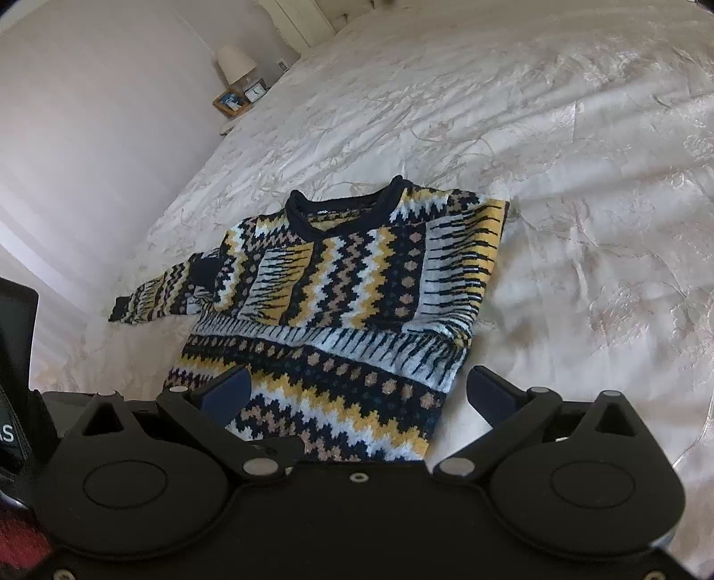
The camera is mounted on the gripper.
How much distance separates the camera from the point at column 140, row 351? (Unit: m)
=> 0.489
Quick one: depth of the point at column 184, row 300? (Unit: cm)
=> 48.3
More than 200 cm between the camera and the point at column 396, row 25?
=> no
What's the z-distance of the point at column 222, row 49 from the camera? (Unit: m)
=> 1.396
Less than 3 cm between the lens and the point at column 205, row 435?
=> no
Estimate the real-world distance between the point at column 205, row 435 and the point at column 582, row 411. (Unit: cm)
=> 9.5
